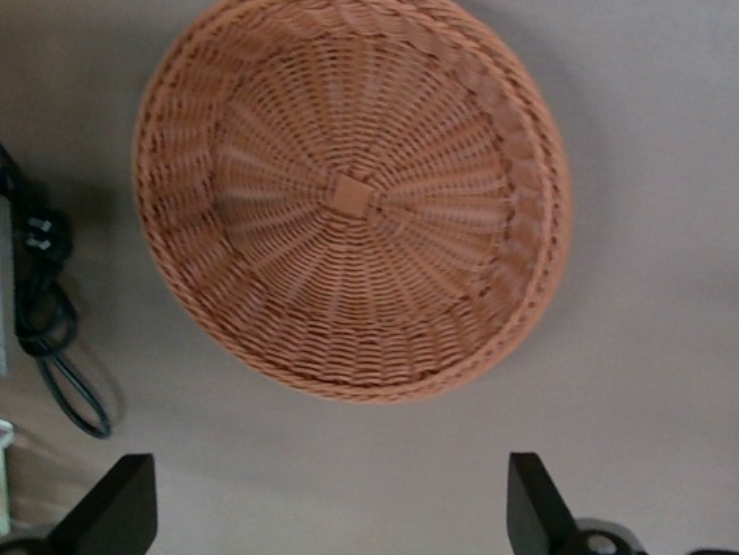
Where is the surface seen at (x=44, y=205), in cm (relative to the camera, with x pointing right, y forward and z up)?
(-26.7, 51.3, 6.1)

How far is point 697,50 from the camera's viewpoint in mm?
349

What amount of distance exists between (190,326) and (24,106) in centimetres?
21.5

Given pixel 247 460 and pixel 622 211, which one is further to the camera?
pixel 247 460

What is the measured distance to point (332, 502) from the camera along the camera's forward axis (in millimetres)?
580

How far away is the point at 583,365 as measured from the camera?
1.500 ft

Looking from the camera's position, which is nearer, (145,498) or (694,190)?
(145,498)

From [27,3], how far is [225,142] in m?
0.18

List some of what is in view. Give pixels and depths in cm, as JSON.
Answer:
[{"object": "whole basket", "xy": [353, 183], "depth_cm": 42.5}]

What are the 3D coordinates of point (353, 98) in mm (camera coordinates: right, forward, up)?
(-11, 399, 119)

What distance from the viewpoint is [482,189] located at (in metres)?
0.41

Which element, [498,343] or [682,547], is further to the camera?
[682,547]

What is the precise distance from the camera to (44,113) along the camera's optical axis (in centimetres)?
47.8

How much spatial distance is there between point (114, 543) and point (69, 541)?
0.061ft

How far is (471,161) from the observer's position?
398 millimetres

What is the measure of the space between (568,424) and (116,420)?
1.375 feet

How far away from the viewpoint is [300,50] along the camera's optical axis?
0.40 metres

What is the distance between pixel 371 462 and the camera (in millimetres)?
547
